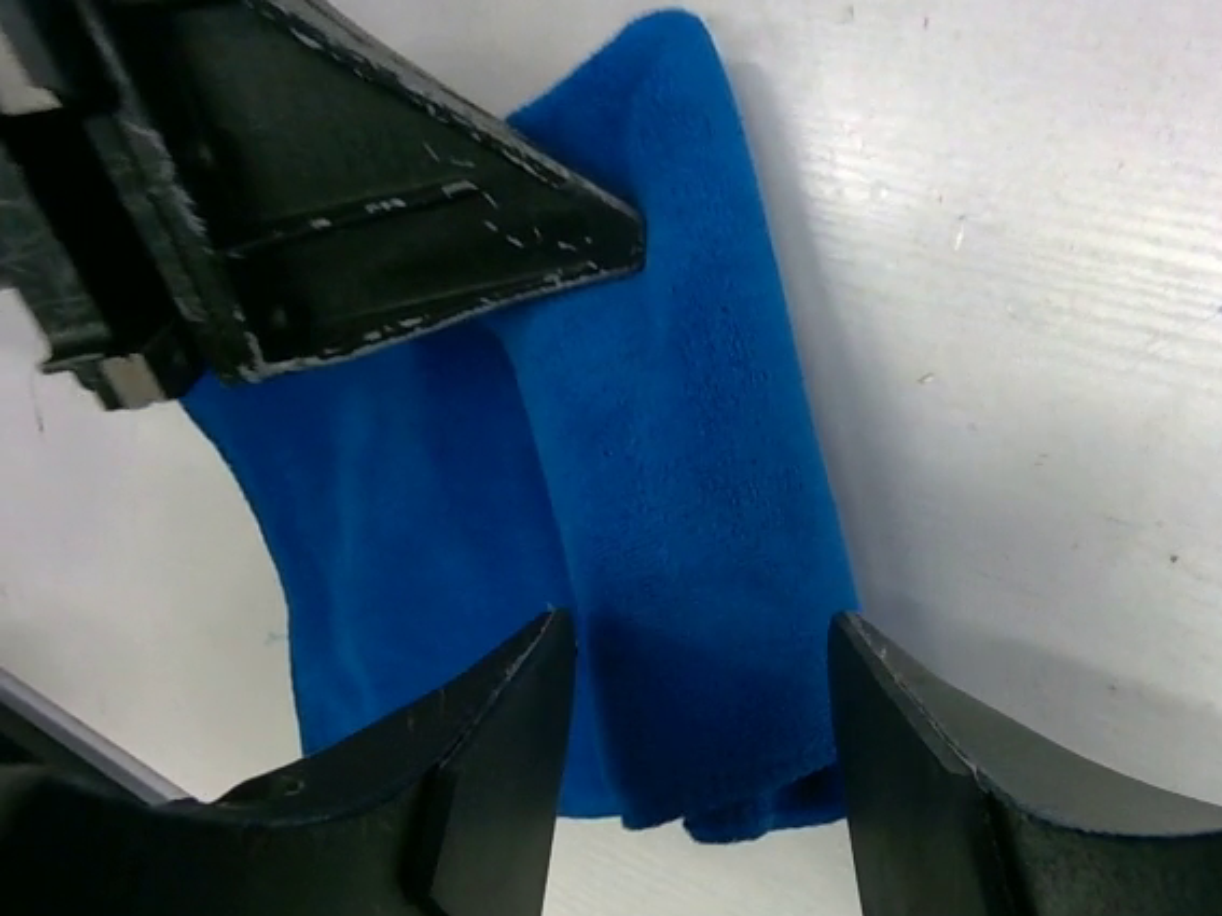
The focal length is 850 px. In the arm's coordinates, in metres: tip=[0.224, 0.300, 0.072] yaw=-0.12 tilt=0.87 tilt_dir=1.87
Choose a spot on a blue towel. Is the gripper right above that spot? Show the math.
Blue towel: at (595, 451)
Where the gripper would land: (739, 615)
Gap right in the picture ≈ -0.033 m
Gap up in the picture ≈ 0.031 m
Picture right, in the arm's axes = (cos(yaw), sin(yaw)) = (cos(-0.12), sin(-0.12)) = (0.993, -0.120)
Picture up, in the arm's axes = (-sin(yaw), cos(yaw)) = (0.120, 0.993)
Move = gap right × picture right + gap up × picture up = -0.033 × (0.993, -0.120) + 0.031 × (0.120, 0.993) = (-0.029, 0.035) m
Target = tip + move = (0.224, 0.300) + (-0.029, 0.035) = (0.195, 0.335) m
Length of the move = √((-0.029)² + 0.035²) = 0.045 m
Lined up (within 0.02 m)? 0.045 ≥ 0.02, so no
